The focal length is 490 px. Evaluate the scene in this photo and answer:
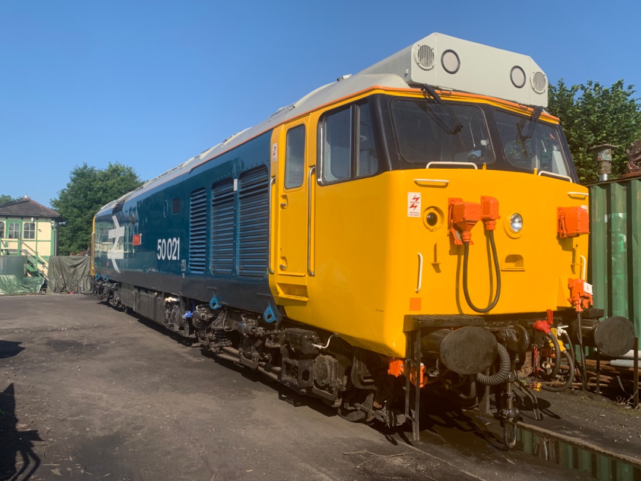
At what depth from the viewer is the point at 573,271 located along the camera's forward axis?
4.81 meters

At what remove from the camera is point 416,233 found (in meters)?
3.97

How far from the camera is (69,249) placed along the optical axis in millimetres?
38344

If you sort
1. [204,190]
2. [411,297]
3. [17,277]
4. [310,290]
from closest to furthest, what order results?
[411,297]
[310,290]
[204,190]
[17,277]

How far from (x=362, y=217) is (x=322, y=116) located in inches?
51.3

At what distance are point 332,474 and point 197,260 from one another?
4711mm

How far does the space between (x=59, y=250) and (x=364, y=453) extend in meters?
40.1

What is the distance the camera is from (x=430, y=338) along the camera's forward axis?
392 cm

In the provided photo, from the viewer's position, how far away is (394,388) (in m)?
4.73

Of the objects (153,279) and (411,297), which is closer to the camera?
(411,297)

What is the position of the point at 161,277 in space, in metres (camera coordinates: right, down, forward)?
(-3.21, 0.74, 9.89)

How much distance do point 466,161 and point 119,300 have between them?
13614mm

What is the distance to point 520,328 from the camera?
4.34 meters

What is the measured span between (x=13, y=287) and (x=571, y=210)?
28.8m

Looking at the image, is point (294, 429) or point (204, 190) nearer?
point (294, 429)

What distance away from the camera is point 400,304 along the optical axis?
155 inches

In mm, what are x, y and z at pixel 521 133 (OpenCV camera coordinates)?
(2014, -1071, 4906)

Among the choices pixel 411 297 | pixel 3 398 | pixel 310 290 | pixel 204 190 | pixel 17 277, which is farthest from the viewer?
pixel 17 277

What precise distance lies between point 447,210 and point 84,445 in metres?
4.06

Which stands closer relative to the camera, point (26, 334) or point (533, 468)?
point (533, 468)

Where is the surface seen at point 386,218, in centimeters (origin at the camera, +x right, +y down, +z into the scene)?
(54, -18, 399)

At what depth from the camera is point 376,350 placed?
13.7ft

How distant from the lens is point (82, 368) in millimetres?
7992
